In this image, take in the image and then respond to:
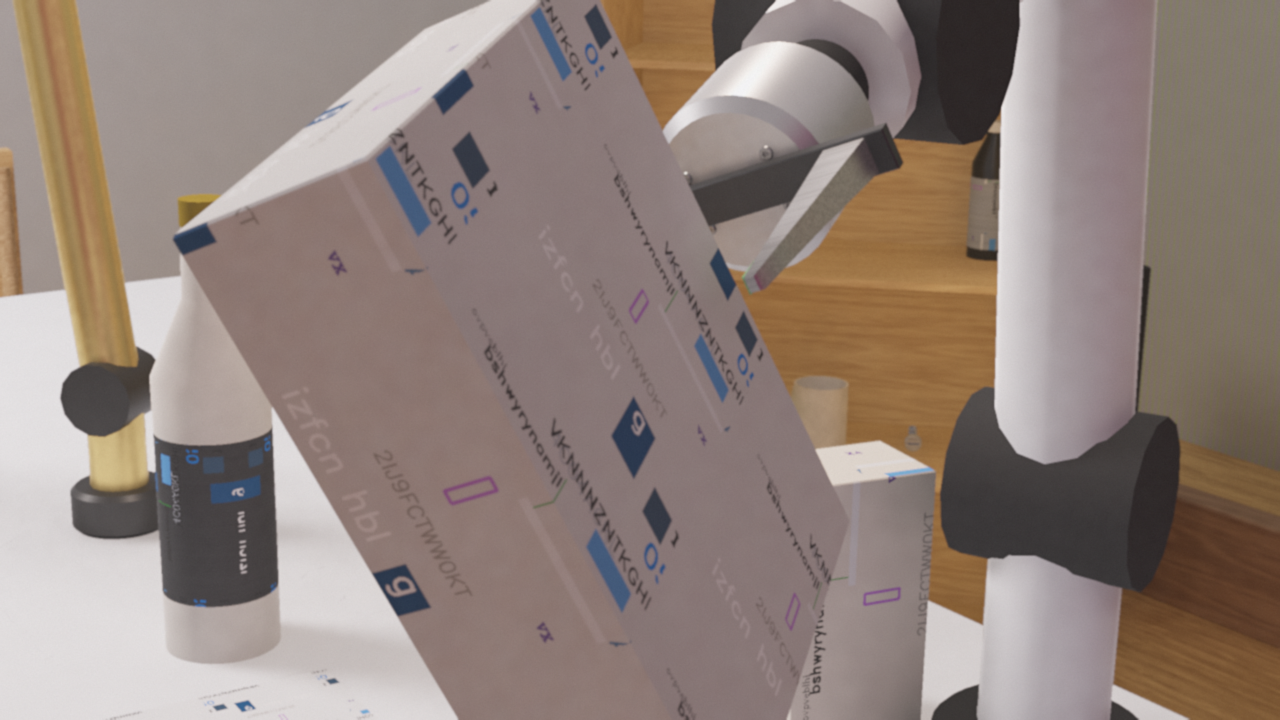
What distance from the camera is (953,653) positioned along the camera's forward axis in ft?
3.911

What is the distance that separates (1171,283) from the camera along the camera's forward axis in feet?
14.069

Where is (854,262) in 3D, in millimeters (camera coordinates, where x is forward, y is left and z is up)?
(2356, -285, 130)

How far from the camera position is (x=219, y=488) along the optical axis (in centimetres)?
112.8

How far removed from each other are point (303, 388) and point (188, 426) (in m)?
0.706

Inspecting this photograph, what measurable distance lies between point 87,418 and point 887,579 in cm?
65.3

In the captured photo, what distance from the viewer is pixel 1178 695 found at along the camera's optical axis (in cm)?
295.0

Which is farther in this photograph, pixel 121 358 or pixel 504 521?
pixel 121 358

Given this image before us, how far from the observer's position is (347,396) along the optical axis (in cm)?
43.8

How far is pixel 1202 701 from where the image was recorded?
2.930 m

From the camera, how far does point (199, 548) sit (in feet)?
3.731

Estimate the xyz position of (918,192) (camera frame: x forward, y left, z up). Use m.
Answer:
(2.467, -0.387, 0.233)

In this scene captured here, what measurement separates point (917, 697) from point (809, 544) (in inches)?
20.75

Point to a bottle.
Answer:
[213,485]

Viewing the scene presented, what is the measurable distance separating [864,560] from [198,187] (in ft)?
11.308

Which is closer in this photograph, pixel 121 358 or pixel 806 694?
pixel 806 694

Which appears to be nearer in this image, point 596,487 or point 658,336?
point 596,487

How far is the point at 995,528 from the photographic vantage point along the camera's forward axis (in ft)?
3.136
